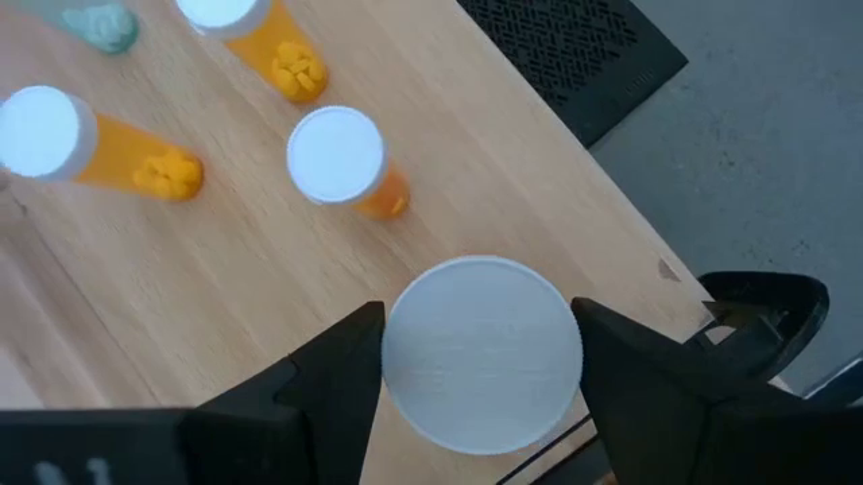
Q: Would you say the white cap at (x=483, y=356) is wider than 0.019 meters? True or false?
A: true
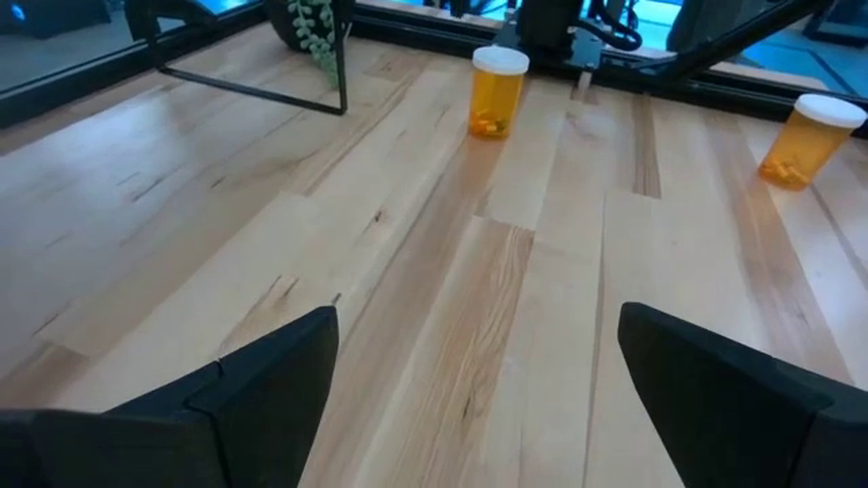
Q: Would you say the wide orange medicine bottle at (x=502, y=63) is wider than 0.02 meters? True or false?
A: true
